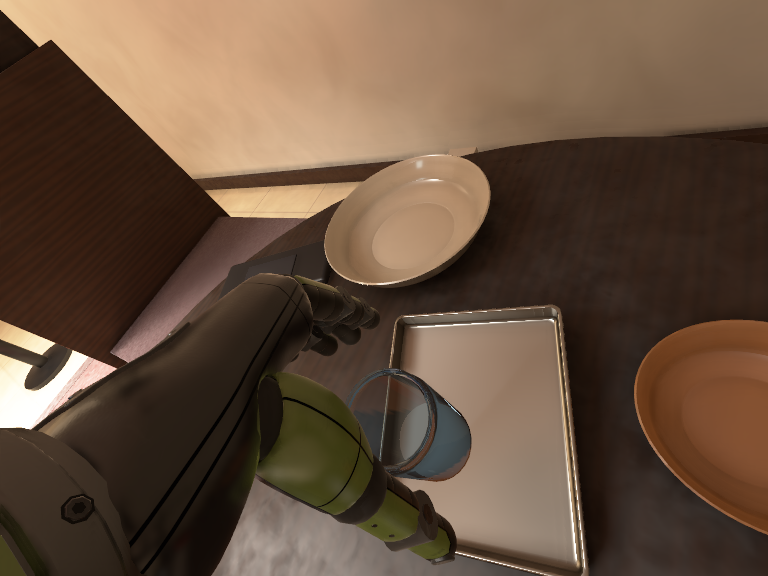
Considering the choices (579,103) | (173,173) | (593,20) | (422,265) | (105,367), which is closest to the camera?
(422,265)

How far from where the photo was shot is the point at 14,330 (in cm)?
306.1

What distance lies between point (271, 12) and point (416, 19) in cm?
66.7

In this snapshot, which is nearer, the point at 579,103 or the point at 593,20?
the point at 593,20

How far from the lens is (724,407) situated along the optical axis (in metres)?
0.288

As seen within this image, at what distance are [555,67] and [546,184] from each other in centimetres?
105.7

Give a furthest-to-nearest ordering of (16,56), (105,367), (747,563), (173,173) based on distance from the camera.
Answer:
1. (105,367)
2. (173,173)
3. (16,56)
4. (747,563)

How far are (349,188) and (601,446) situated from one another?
2.038m

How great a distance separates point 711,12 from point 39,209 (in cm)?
181.8

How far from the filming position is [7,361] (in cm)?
275.6

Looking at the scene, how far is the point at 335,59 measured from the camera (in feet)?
5.181

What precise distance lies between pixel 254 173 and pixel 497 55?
192.5 cm

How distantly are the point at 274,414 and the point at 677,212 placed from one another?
0.492 metres

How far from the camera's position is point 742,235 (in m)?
0.359

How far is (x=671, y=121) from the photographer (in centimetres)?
125.1

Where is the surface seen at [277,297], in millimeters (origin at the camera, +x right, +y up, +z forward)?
(-36, -3, 120)

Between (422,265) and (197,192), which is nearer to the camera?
(422,265)

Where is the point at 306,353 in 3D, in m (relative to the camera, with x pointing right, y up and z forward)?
(-0.112, -0.095, 0.508)

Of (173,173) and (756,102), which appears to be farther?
(756,102)

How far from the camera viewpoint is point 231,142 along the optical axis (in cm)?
242.3

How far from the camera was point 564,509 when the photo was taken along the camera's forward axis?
0.288 meters

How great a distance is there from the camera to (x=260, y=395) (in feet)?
0.298

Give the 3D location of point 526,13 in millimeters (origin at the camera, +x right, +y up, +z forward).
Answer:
(470, 905, 1160)
